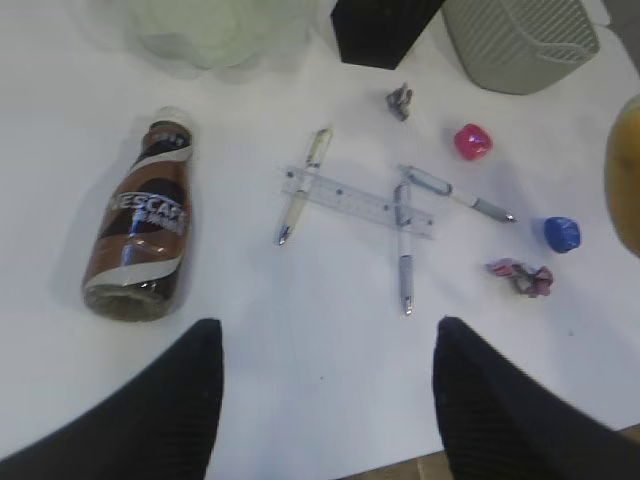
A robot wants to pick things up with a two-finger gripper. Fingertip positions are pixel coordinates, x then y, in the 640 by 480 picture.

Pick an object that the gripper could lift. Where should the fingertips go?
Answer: [[382, 96], [416, 108]]

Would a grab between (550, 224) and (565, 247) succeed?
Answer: No

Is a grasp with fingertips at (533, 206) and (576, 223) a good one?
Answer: No

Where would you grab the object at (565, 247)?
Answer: [[542, 212], [574, 260]]

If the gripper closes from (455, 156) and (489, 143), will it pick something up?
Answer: Yes

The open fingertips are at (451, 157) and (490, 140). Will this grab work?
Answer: Yes

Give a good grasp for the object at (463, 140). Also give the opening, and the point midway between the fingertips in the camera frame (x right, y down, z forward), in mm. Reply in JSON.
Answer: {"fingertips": [[453, 120], [488, 168]], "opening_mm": 68, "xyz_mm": [174, -92, 572]}

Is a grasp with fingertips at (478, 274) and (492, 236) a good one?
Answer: No

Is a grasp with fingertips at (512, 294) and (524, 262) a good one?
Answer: Yes

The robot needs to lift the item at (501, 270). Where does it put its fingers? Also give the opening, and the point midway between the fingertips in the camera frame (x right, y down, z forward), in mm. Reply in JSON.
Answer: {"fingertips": [[513, 300], [526, 261]], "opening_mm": 54, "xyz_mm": [203, 58, 503]}

